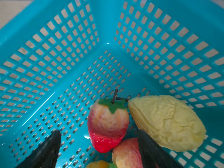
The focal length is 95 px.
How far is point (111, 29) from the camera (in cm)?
16.4
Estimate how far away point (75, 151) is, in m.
0.16
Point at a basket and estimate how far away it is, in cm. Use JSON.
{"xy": [39, 58], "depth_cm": 12.5}
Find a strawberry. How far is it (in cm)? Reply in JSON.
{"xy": [107, 125], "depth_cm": 11.9}
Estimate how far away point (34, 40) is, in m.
0.11
